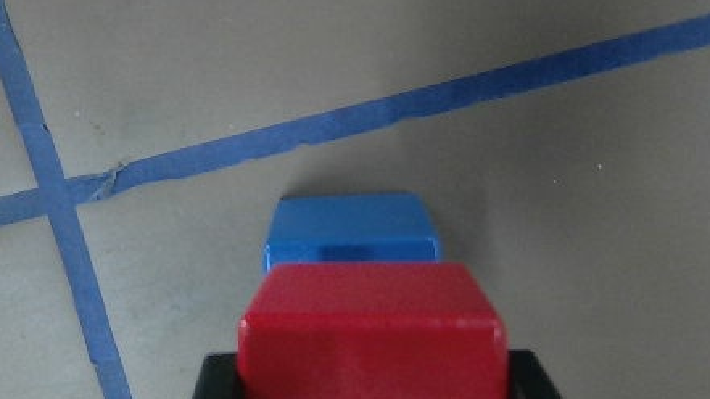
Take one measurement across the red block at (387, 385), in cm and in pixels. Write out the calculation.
Physical size ~ 4.9 cm
Opposite edges: (245, 385), (506, 385)
Apparent size = 506 - 245 = 261 px
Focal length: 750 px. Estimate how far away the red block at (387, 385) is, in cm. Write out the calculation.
Distance = focal length * physical size / apparent size = 750 * 4.9 / 261 = 14.1 cm
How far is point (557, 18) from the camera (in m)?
0.242
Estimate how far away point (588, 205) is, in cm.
25.1
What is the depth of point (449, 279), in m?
0.167
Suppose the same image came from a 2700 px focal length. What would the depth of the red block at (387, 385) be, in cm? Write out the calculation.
Distance = focal length * physical size / apparent size = 2700 * 4.9 / 261 = 50.7 cm
